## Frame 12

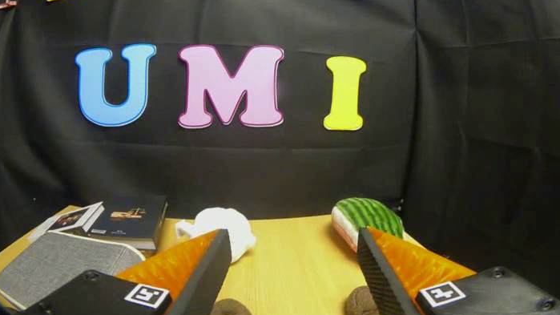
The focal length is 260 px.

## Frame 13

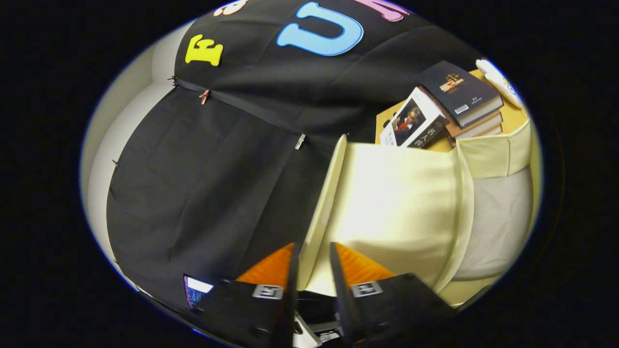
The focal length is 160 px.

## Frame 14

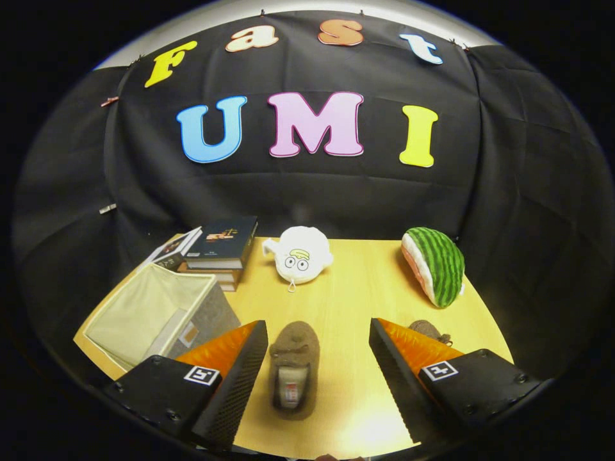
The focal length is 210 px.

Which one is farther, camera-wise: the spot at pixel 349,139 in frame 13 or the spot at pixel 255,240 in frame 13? I think the spot at pixel 349,139 in frame 13.
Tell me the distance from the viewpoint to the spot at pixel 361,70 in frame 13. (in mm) 489 millimetres.
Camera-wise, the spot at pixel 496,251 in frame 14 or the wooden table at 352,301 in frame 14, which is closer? It's the wooden table at 352,301 in frame 14.
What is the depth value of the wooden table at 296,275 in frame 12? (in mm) 542 millimetres or so.
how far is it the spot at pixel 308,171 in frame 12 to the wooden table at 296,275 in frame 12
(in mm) The distance is about 507 millimetres.
